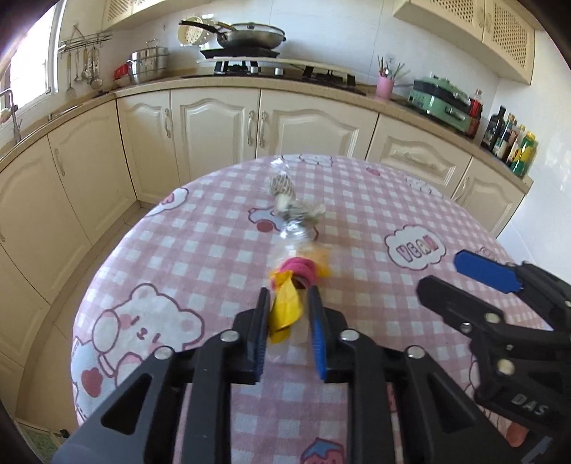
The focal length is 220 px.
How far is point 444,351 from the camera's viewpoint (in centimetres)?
12.7

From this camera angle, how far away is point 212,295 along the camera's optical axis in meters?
0.146

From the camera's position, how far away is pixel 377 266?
0.184 metres

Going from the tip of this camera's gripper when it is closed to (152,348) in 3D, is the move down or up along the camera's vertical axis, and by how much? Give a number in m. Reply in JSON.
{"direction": "down", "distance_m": 0.036}

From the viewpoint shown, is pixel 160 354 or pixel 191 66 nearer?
pixel 160 354

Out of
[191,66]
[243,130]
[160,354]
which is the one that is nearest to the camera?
[160,354]

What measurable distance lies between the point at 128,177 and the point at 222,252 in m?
1.271

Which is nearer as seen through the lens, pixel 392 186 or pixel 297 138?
pixel 392 186

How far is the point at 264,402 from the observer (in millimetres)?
100

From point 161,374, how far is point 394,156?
82.0cm

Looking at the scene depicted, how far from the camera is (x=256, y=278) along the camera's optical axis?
6.33 inches

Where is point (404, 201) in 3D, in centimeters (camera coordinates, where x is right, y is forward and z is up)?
(16.1, 27.2, 5.2)

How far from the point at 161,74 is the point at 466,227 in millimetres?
1632

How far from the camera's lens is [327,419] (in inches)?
3.73

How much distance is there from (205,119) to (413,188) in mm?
782

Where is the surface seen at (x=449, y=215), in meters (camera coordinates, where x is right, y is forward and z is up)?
(0.248, 0.269, 0.035)

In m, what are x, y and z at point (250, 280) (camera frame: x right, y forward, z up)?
(-0.027, 0.159, -0.031)

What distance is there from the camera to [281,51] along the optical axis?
887 mm

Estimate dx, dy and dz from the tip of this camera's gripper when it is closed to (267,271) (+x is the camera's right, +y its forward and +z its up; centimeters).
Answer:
(-1.5, 3.7, 1.0)

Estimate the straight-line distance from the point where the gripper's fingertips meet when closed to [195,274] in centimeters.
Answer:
7.4

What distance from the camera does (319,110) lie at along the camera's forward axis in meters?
0.635

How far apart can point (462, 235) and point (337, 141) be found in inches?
22.37

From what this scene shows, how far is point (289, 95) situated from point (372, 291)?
691 mm

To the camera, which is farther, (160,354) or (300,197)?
(300,197)

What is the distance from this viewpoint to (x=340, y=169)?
30.2 cm

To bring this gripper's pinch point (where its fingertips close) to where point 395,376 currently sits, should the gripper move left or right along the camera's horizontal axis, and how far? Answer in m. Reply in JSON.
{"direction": "right", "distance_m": 0.040}

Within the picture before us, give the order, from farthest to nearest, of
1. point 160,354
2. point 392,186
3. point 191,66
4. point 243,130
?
1. point 191,66
2. point 243,130
3. point 392,186
4. point 160,354
